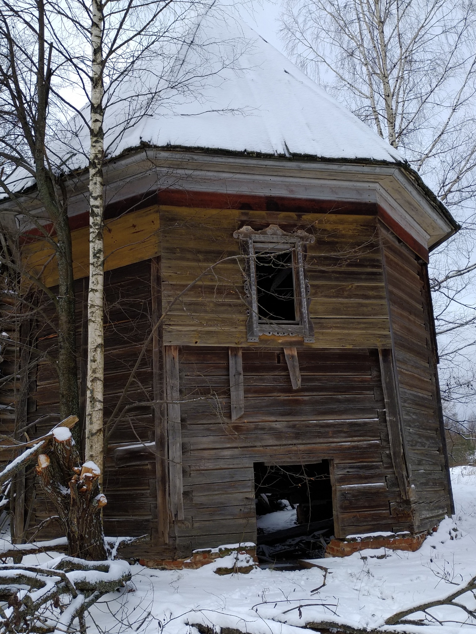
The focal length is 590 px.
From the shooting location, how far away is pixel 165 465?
7.17 metres

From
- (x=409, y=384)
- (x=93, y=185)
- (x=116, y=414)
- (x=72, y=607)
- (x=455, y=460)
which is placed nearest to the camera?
(x=72, y=607)

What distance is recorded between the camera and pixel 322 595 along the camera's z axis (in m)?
5.79

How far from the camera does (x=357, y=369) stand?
8.27 m

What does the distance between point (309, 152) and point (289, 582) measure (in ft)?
17.3

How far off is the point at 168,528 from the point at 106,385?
2095 millimetres

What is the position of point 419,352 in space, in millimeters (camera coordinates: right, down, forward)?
(2976, 582, 9696)

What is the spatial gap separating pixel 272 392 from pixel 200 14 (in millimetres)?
4867

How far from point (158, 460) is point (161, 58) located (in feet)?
18.8

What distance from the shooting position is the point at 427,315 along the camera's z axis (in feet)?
34.9

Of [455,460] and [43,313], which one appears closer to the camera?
[43,313]

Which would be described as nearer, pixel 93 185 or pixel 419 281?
pixel 93 185

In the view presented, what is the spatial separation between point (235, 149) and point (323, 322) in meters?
2.58

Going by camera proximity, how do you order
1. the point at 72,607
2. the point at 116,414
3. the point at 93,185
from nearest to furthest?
the point at 72,607, the point at 93,185, the point at 116,414

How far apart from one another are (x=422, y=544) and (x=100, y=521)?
485 centimetres

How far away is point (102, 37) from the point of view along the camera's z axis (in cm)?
651

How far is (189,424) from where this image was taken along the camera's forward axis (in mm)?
7371

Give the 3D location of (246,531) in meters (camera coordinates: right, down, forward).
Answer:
(0.10, 2.65, 7.21)

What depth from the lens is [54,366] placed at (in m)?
8.37

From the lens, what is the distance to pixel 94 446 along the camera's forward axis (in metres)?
5.60

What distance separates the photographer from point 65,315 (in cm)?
663

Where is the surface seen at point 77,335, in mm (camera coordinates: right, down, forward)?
(-2286, 260, 8334)
